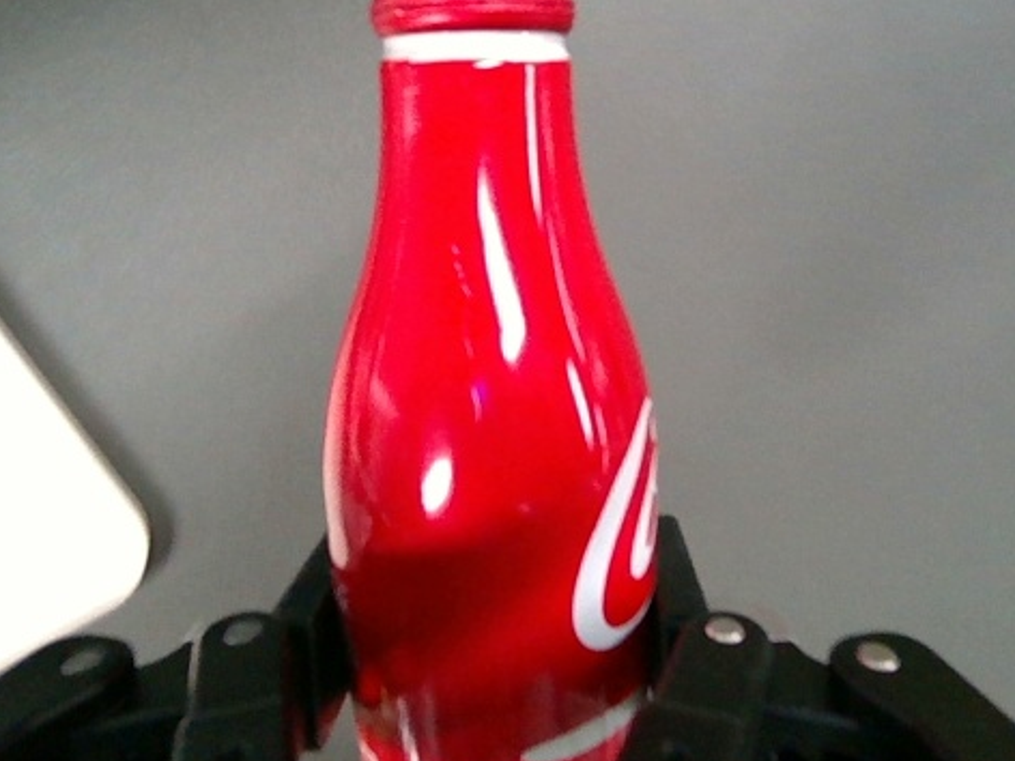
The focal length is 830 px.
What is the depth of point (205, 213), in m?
0.39
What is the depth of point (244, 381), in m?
0.41
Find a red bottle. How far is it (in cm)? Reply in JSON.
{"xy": [491, 454], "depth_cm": 10.5}
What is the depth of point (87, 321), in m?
0.39
